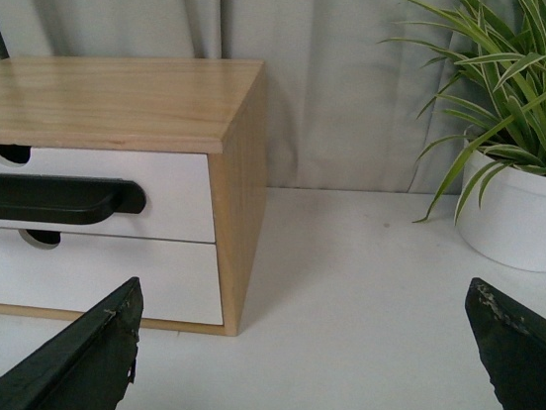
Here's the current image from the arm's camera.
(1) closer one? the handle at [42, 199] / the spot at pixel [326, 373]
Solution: handle at [42, 199]
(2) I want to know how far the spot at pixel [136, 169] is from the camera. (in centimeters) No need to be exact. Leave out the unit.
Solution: 29
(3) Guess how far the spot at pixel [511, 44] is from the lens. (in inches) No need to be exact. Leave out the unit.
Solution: 17
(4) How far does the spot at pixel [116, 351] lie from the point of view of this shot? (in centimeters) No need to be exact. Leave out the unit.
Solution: 9
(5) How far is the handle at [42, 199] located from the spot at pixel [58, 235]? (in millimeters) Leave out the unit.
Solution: 66
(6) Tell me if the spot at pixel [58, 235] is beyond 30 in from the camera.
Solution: No
